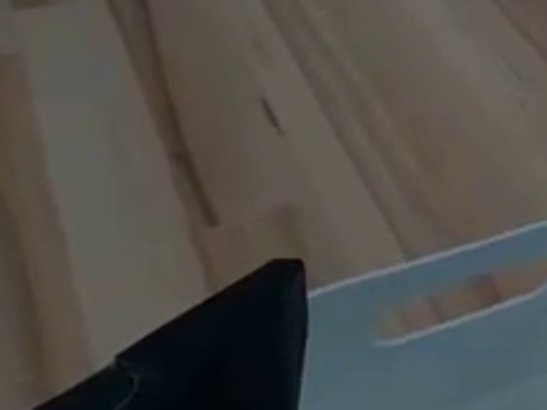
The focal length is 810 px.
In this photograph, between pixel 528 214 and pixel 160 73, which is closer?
pixel 528 214

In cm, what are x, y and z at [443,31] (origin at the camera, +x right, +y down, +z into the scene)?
(8.4, -8.5, 38.6)

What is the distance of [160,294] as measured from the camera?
0.961 ft

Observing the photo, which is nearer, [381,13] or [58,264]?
[58,264]

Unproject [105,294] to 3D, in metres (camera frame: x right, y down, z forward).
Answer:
(-0.056, 0.030, 0.294)

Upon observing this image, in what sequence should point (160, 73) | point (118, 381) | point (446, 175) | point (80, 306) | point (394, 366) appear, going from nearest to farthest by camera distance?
point (118, 381) → point (394, 366) → point (80, 306) → point (446, 175) → point (160, 73)

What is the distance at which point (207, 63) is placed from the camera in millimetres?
371

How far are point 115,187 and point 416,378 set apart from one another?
0.147 meters

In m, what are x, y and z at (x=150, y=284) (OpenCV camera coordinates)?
(-0.041, 0.027, 0.295)

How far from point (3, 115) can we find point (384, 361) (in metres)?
0.206

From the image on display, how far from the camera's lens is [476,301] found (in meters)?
0.285

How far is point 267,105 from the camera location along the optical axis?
354mm

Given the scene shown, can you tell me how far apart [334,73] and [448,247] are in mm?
107

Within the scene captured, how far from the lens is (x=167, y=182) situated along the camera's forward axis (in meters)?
0.326

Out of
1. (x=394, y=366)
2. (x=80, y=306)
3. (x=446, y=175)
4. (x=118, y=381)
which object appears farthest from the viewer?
(x=446, y=175)

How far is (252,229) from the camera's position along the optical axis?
0.311m

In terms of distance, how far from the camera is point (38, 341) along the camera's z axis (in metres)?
0.282

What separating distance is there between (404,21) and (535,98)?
0.079 m

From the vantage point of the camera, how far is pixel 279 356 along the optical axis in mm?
93

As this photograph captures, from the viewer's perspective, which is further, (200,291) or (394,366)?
(200,291)

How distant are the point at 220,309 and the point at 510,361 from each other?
0.179 meters

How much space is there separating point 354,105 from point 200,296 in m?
0.114

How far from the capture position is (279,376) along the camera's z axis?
0.094 m
